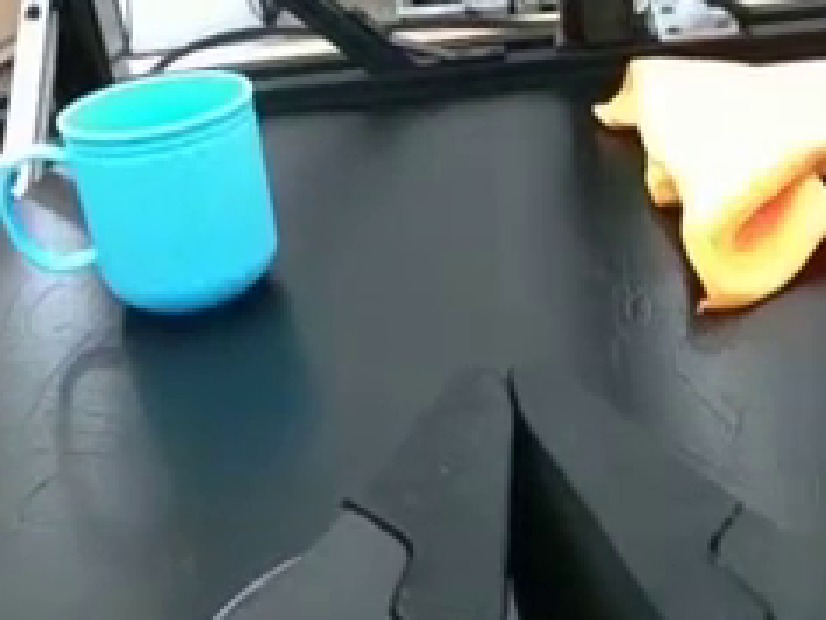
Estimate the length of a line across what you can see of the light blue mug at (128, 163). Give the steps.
Real size ~ 10.8 cm
Edge pixels: (115, 84), (152, 308)
Size in the image = sqrt((152 - 115)**2 + (308 - 84)**2) = 227 px
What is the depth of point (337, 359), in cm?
46.3
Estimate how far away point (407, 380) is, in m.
0.440
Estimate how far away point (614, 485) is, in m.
0.076
